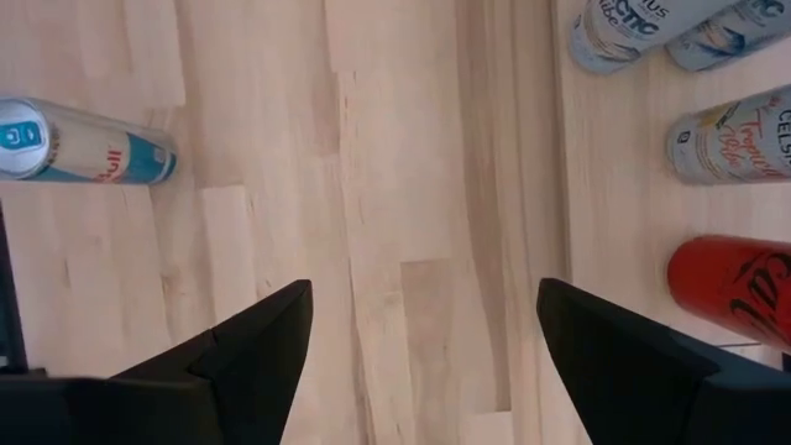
To line up with the tall blue canned beverage at <64, 146>, the gripper must shift left.
Pointing the fingers straight at the pale can at <729, 141> calls for a shift of 20.0 centimetres right and 1.8 centimetres up.
The arm's lateral step to align the jaws with the red can at <729, 272> is 20.6 centimetres right.
Moving straight along its axis, the tool tip reaches the level of the tall blue canned beverage at <64, 146> after 15.2 centimetres.
